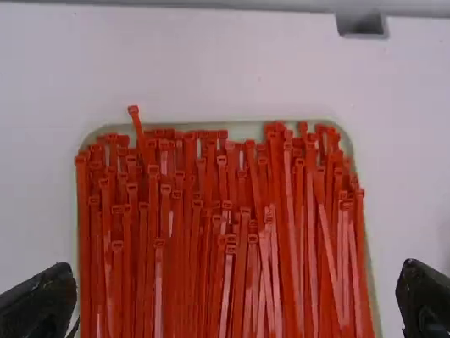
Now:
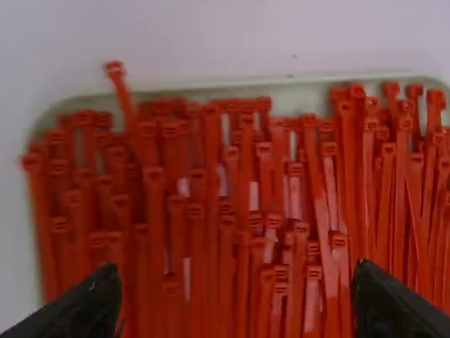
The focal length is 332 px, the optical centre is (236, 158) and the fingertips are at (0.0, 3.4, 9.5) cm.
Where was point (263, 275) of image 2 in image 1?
[219, 239]
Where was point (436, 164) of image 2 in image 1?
[333, 173]
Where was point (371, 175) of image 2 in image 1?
[289, 177]
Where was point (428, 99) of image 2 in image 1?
[328, 134]
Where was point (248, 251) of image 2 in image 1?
[210, 222]
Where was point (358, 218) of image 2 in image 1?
[282, 205]
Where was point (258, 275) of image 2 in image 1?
[216, 238]
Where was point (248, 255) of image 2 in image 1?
[210, 225]
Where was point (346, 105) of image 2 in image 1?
[273, 134]
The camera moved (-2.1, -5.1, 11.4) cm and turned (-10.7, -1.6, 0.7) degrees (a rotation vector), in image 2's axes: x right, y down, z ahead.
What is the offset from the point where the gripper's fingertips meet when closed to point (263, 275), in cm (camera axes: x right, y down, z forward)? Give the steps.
Match in image 1: (219, 239)
Lens distortion: small
Without the rotation = (219, 239) rotated by (10.7, 1.6, -0.7) degrees = (229, 176)
Parallax in y = 176 - 275 = -99 px
Pixels from centre = 176 - 158 = 18 px
Depth = (focal length * move down - pixels from centre * move ahead) / parallax = (332 * (-5.1) - 18 * 11.4) / (-99) = (-1693.2 - 205.2) / (-99) = -1898.4 / (-99) = 19.2 cm
Right of the camera = (x - centre x) * depth / focal length = (263 - 236) * 19.2 / 332 = 1.6 cm
Down from the camera = (y - centre y) * depth / focal length = (275 - 158) * 19.2 / 332 = 6.8 cm
Offset = (right, down, depth) - fingertips = (1.6, 6.8, 19.2) - (0.0, 3.4, 9.5) = (1.6, 3.4, 9.7) cm
Between the fingers? no
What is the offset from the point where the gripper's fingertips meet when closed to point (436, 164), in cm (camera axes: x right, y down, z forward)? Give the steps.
Match in image 1: (333, 173)
Lens distortion: small
Without the rotation = (333, 173) rotated by (10.7, 1.6, -0.7) degrees = (344, 109)
Parallax in x = 344 - 436 = -92 px
Pixels from centre = 344 - 236 = 108 px
Depth = (focal length * move right - pixels from centre * move ahead) / parallax = (332 * (-2.1) - 108 * 11.4) / (-92) = (-697.2 - 1231.2) / (-92) = -1928.4 / (-92) = 21.0 cm
Right of the camera ≈ 12.8 cm
Down from the camera ≈ 0.4 cm
Offset = (right, down, depth) - fingertips = (12.8, 0.4, 21.0) - (0.0, 3.4, 9.5) = (12.8, -3.0, 11.5) cm
Between the fingers? no
